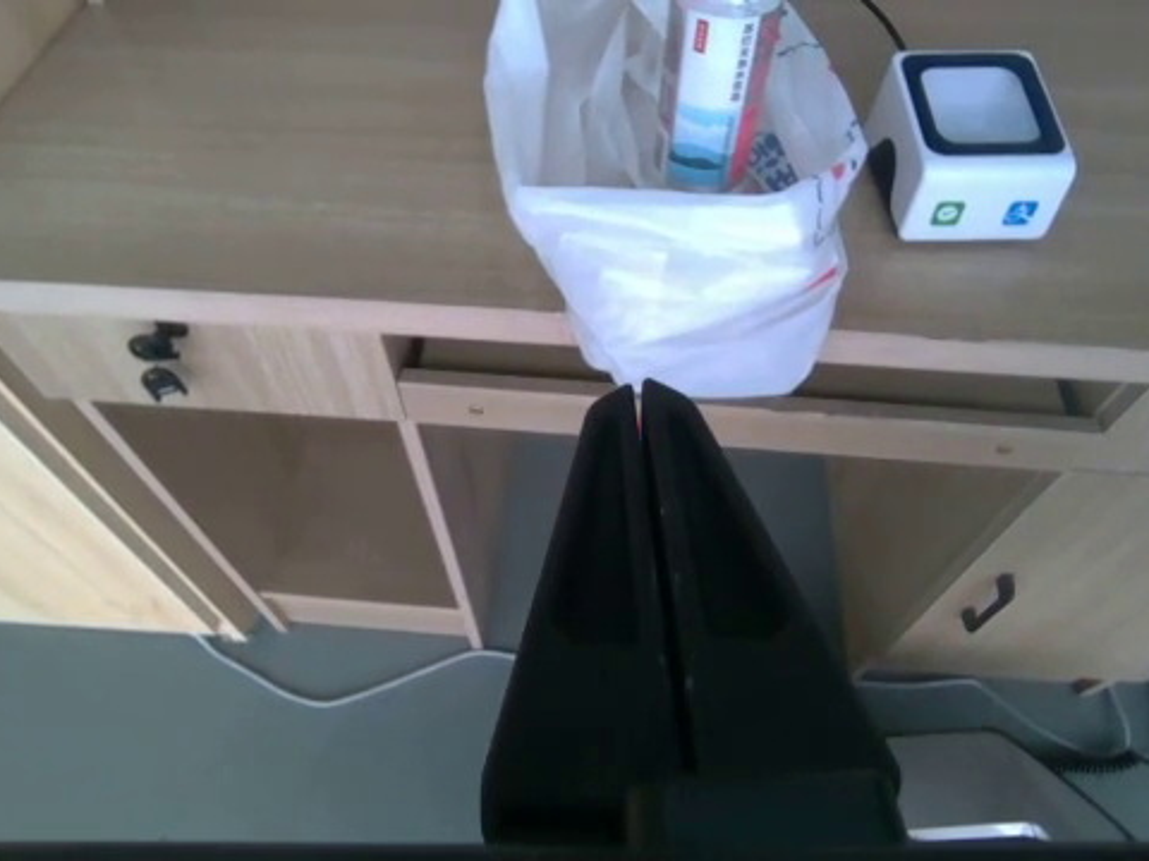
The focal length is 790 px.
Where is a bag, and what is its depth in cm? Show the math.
Location: (685, 264)
Edges: (506, 198), (841, 198)
Span in the image = 841 - 506 = 335 px
Real span ~ 16.1 cm
Distance from the camera = focal length * real span / span in the image = 790 * 16.1 / 335 = 38.0 cm
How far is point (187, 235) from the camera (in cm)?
47.7
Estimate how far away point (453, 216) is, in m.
0.483
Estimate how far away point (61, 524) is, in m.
0.724
